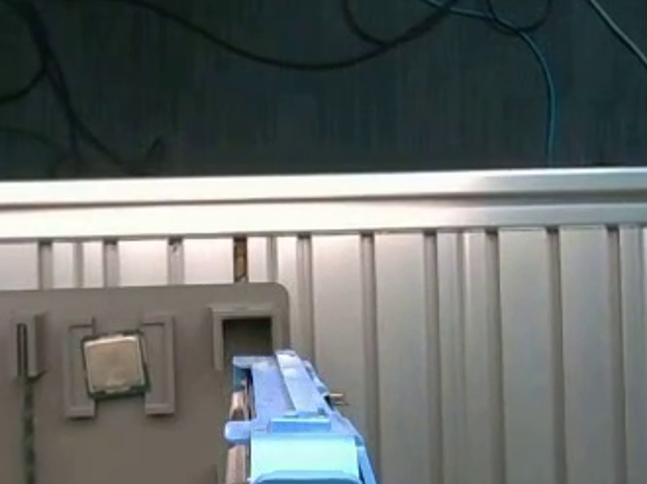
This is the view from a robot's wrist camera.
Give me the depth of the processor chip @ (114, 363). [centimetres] 44.6
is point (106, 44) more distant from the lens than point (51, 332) yes
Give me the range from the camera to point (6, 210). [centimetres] 46.1
